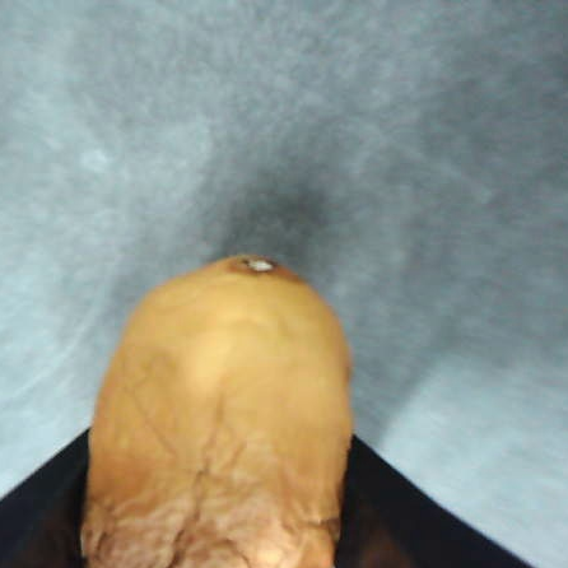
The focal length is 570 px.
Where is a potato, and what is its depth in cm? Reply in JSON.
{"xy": [215, 434], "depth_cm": 8.2}
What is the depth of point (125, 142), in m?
0.136
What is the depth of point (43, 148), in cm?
14.0
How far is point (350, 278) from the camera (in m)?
0.140
